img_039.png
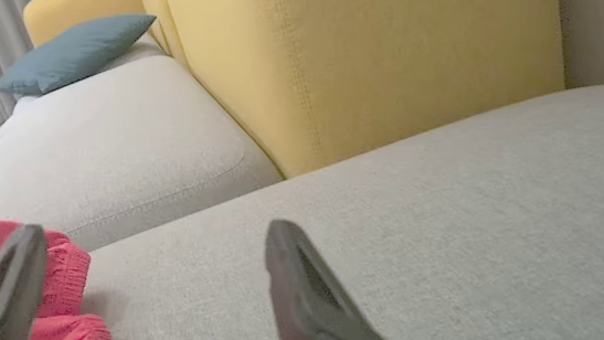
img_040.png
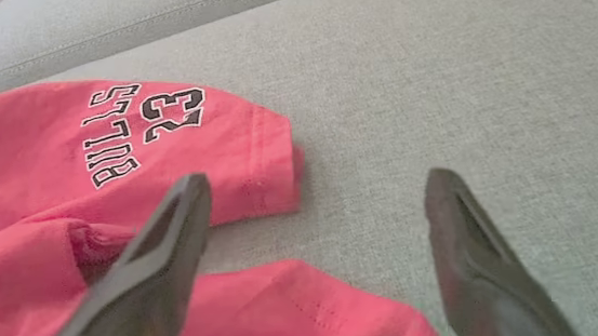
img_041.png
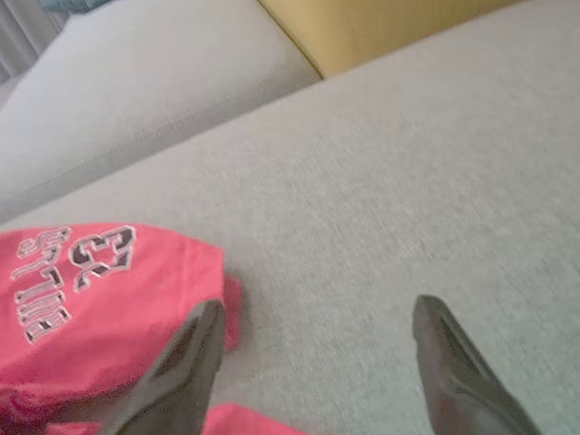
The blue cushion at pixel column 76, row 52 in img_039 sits 162 centimetres from the camera.
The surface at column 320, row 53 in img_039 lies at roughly 59 centimetres from the camera.
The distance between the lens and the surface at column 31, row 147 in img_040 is 26 centimetres.
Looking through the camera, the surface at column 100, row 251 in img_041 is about 23 centimetres away.
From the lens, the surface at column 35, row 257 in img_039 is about 9 centimetres away.
